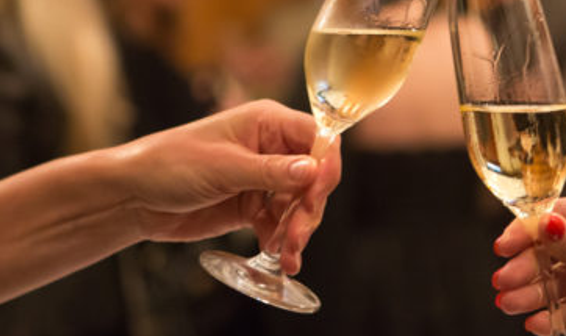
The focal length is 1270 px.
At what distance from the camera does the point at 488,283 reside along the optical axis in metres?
2.88

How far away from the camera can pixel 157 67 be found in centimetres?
306

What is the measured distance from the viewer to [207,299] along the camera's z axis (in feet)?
9.96

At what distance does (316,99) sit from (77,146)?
1514 mm

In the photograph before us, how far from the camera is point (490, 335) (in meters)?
2.87

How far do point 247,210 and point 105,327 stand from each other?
1446 millimetres

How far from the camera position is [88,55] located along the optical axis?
2624 millimetres

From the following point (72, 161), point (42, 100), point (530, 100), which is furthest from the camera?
point (42, 100)

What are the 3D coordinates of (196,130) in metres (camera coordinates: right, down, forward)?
(-0.08, -0.03, 1.19)

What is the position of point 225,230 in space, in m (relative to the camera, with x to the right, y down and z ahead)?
(-0.06, 0.07, 1.34)

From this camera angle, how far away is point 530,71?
1075 mm

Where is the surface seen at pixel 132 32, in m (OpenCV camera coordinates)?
(-0.37, -0.34, 3.20)

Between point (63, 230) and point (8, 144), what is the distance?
1.33 metres

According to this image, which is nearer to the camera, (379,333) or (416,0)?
(416,0)

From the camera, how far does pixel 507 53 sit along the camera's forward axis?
1.08 m

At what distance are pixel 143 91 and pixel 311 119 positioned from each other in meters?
1.79

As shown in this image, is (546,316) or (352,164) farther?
(352,164)

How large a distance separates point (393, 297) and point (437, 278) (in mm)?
110

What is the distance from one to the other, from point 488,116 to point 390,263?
190 cm

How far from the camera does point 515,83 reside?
1.07 m

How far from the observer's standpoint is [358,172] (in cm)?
298

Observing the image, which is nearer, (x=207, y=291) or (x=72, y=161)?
(x=72, y=161)

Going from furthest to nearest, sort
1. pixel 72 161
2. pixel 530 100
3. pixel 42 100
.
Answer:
pixel 42 100
pixel 72 161
pixel 530 100
